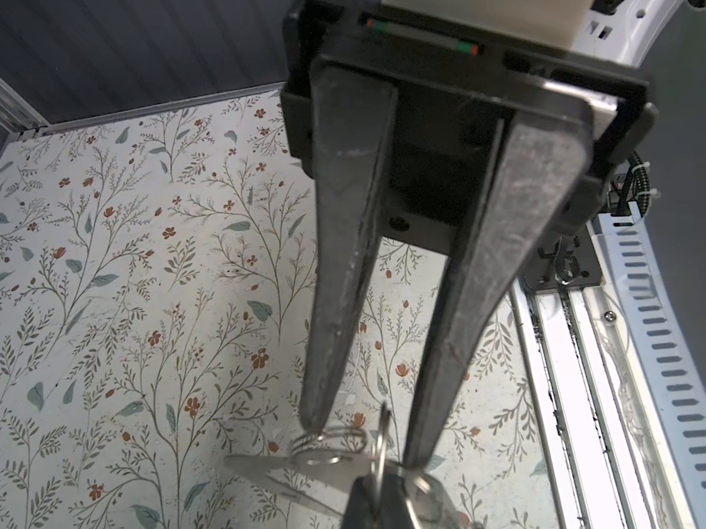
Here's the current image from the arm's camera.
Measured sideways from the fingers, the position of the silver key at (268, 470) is 9 cm to the left.
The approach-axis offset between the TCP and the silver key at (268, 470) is 18 cm.
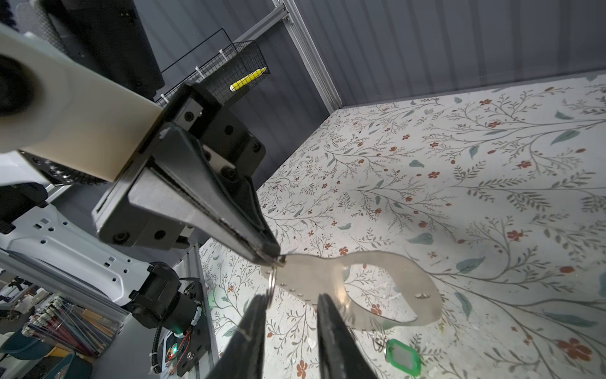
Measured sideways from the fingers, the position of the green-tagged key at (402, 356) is 12 cm to the right.
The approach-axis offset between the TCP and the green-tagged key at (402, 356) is 6 cm.
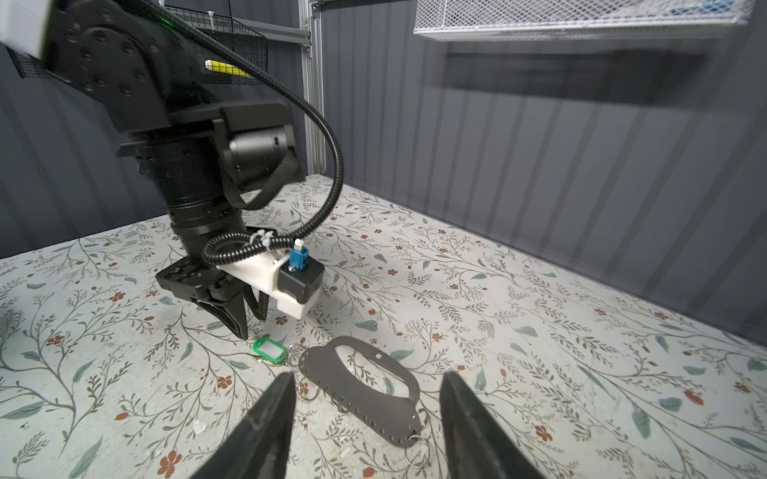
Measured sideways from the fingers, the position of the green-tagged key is 12 cm to the left.
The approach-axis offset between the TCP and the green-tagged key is 18 cm.
